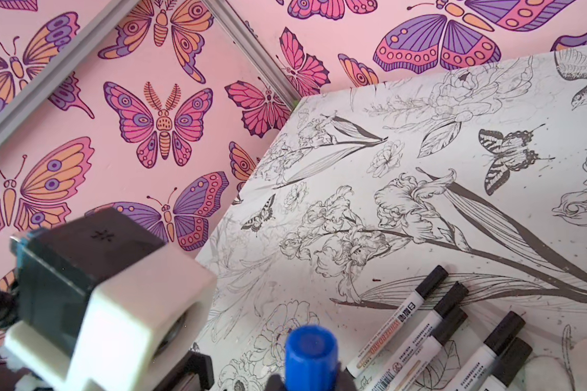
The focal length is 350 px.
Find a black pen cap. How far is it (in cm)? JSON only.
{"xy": [450, 324], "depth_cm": 30.4}
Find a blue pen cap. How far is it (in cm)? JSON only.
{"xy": [310, 349], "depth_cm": 8.1}
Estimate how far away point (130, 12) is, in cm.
66.6
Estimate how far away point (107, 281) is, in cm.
8.8
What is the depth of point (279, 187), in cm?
65.6
